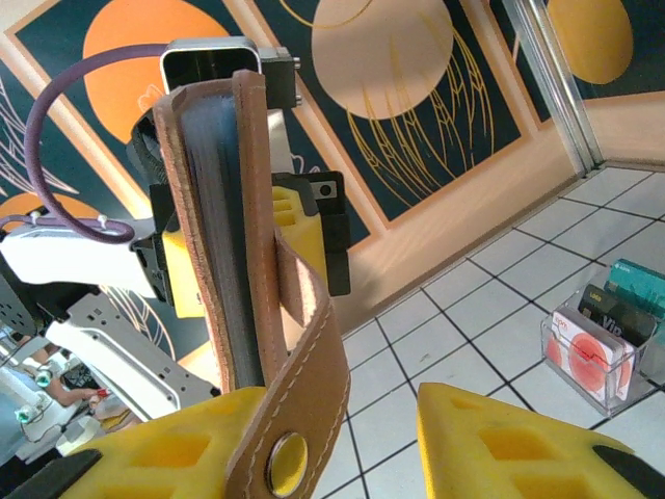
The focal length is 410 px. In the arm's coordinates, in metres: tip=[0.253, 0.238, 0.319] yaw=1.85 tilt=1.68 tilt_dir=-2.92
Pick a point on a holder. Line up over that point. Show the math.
Holder: pixel (213, 208)
Spot straight below the gripper: (341, 405)
Gap right in the picture ≈ -0.003 m
Gap up in the picture ≈ 0.012 m
Picture right, in the arm's axes = (cos(yaw), sin(yaw)) = (cos(1.85), sin(1.85)) = (-0.276, 0.961)
Picture up, in the arm's axes = (-sin(yaw), cos(yaw)) = (-0.961, -0.276)
Move = gap right × picture right + gap up × picture up = -0.003 × (-0.276, 0.961) + 0.012 × (-0.961, -0.276) = (-0.011, -0.006) m
Goal = tip + move = (0.253, 0.238) + (-0.011, -0.006) = (0.242, 0.232) m
Distance to move = √((-0.011)² + (-0.006)²) = 0.013 m
Already lined up (within 0.02 m)? 0.013 < 0.02, so yes
